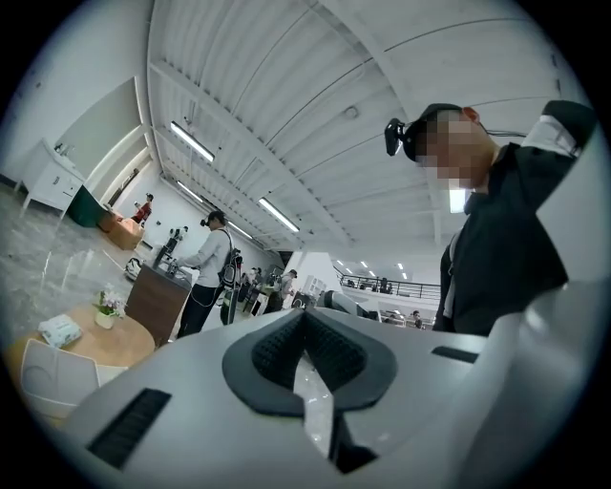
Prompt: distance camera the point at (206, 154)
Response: About 2.250 metres

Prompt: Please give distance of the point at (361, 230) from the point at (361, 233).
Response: About 0.122 metres

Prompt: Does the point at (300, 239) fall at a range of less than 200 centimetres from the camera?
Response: No

